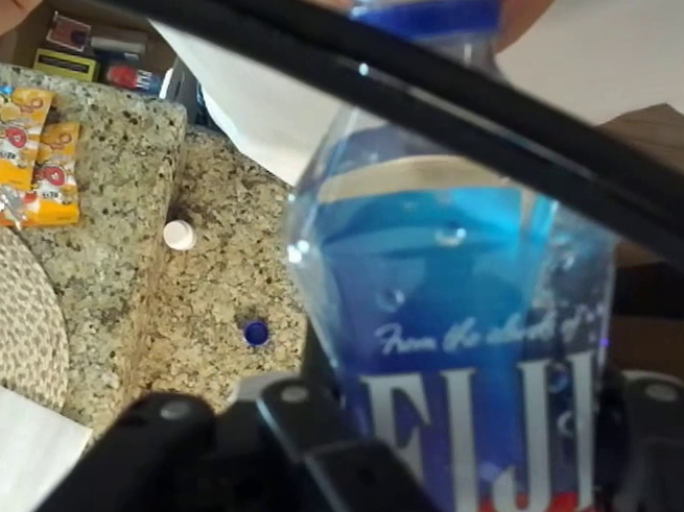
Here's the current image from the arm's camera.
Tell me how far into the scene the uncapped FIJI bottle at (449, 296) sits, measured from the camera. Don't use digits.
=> five inches
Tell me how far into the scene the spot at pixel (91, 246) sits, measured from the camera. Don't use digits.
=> thirty-two inches
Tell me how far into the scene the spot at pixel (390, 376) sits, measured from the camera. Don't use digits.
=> five inches
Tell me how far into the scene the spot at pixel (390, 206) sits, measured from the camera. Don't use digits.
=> five inches
